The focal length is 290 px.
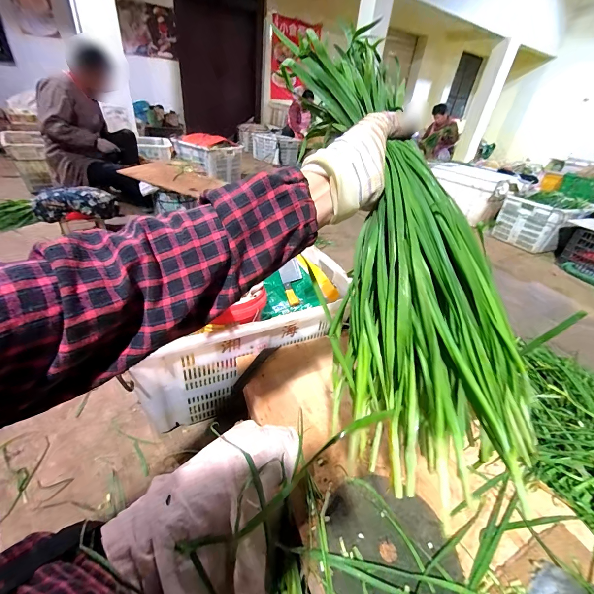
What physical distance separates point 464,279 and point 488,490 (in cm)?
45.8

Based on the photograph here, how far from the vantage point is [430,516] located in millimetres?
471

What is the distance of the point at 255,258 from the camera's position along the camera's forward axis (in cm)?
25.2

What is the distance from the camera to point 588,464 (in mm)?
560

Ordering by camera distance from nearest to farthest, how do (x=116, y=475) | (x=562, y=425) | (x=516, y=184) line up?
1. (x=562, y=425)
2. (x=116, y=475)
3. (x=516, y=184)

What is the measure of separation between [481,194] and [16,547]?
269.8 cm

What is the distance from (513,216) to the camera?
76.22 inches

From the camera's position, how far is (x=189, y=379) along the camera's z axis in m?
0.690

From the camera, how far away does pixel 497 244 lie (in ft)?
6.775

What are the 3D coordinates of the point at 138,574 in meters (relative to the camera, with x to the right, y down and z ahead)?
(-0.189, 0.331, 0.347)

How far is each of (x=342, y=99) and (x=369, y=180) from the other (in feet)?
0.427

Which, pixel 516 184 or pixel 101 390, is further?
pixel 516 184

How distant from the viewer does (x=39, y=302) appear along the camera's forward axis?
17.1cm

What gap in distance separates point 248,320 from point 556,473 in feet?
2.267

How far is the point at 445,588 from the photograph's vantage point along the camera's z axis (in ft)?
1.299

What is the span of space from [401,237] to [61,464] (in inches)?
36.02

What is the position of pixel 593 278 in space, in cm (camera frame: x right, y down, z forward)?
(170.1, -10.6, 166.1)

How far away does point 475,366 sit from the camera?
0.250 m

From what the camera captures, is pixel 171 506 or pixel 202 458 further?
pixel 202 458

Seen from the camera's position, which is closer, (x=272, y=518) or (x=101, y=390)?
(x=272, y=518)

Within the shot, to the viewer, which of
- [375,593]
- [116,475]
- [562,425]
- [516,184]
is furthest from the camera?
[516,184]

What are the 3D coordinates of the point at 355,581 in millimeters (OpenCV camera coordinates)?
(81, 394, 401)

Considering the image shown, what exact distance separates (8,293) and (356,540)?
0.526m
